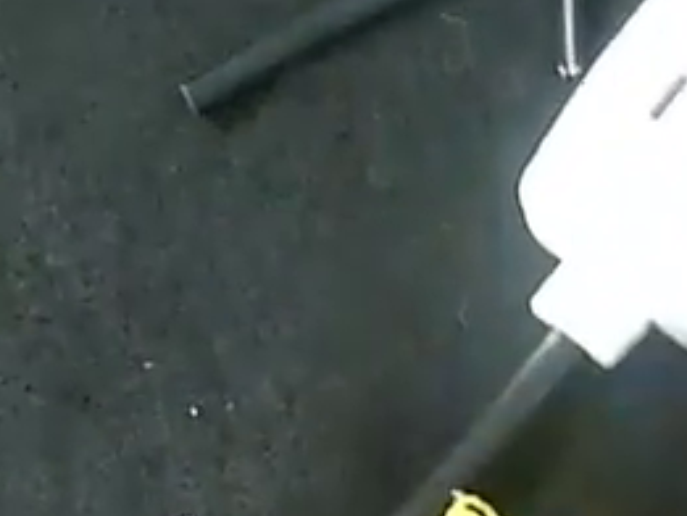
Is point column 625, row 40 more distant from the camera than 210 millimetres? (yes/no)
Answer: No.
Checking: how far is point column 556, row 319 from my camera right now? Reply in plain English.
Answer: Looking through the camera, point column 556, row 319 is about 136 millimetres away.
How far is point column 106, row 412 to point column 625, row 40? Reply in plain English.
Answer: In the real scene, point column 106, row 412 and point column 625, row 40 are separated by 80 millimetres, point to point.
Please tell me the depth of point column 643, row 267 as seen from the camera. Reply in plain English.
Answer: Point column 643, row 267 lies at roughly 131 millimetres from the camera.
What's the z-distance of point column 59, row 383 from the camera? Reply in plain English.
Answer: Point column 59, row 383 is at a depth of 162 millimetres.
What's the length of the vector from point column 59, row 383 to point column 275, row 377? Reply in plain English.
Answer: The vector from point column 59, row 383 to point column 275, row 377 has a length of 31 millimetres.
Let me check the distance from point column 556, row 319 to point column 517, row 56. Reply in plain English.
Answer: Measured in 3D, the distance from point column 556, row 319 to point column 517, row 56 is 40 millimetres.
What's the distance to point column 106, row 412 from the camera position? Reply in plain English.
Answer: Along the camera's viewing axis, point column 106, row 412 is 160 millimetres out.
